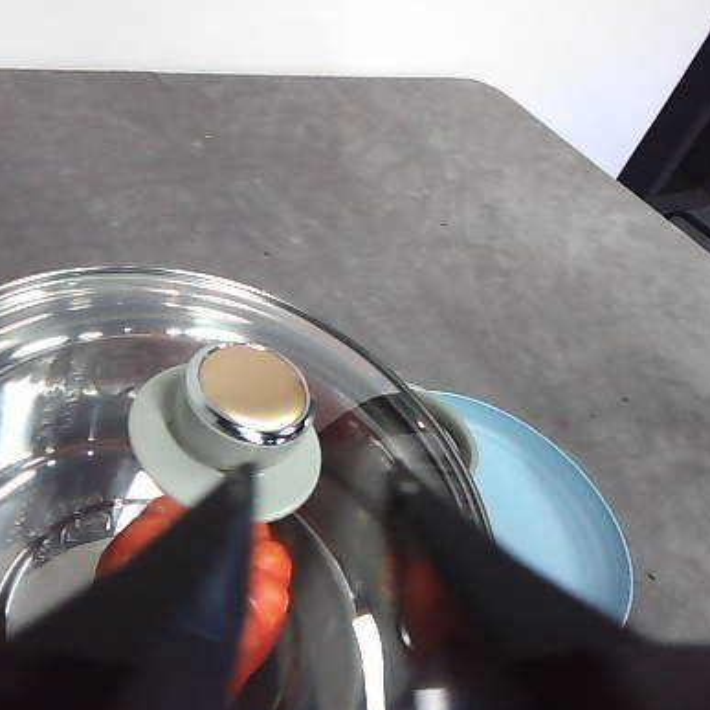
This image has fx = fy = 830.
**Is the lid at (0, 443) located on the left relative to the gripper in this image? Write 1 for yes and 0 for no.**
1

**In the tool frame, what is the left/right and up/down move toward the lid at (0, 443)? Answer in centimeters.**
13.3 cm to the left, 9.7 cm down

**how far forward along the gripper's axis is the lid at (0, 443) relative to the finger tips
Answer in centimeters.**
19.2 cm

